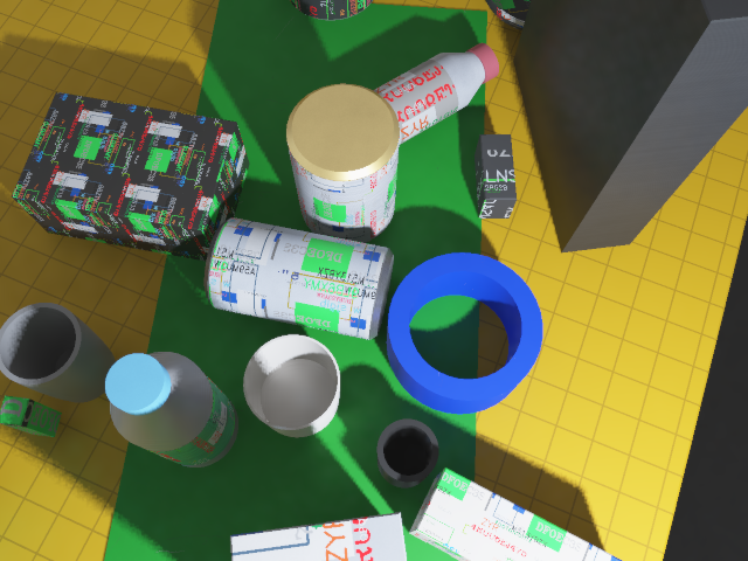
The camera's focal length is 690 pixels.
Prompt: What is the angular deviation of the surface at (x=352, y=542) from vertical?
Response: approx. 90°

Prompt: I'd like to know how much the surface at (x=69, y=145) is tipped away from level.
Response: approx. 0°

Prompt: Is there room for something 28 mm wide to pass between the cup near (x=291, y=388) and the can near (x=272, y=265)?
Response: no

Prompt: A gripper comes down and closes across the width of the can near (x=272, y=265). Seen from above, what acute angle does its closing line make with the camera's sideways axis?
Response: approx. 79°

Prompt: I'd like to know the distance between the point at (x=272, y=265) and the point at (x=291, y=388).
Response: approx. 94 mm

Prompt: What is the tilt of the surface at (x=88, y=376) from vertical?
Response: approx. 2°

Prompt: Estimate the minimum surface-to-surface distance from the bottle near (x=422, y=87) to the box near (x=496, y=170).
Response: approx. 34 mm

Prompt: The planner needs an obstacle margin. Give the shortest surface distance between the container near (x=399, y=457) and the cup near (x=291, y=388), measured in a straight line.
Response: approx. 36 mm

